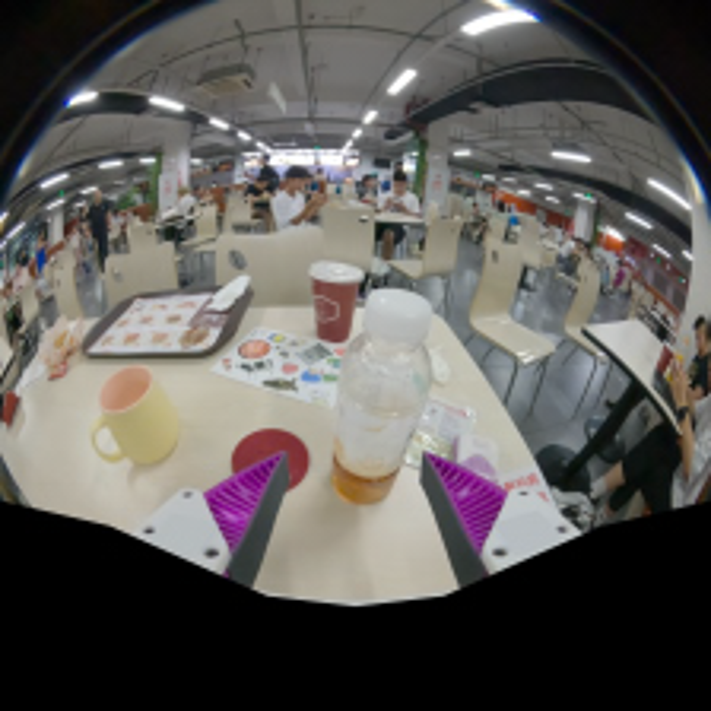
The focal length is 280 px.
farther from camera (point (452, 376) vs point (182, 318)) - point (182, 318)
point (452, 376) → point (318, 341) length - 241 millimetres
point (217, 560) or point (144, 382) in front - point (217, 560)
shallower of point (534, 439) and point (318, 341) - point (318, 341)
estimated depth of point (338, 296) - 443 millimetres
